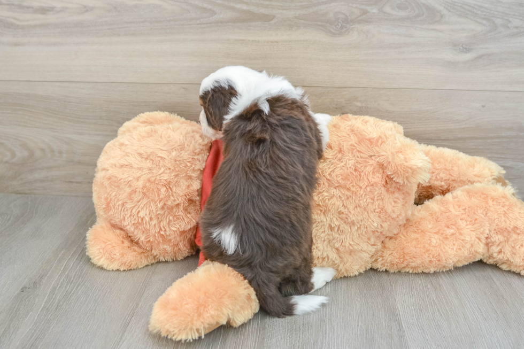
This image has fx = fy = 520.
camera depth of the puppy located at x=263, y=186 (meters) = 0.505
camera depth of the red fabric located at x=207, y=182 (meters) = 0.585
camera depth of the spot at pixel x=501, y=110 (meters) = 0.646
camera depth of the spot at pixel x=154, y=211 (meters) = 0.587
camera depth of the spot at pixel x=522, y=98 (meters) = 0.638
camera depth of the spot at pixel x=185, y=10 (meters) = 0.629
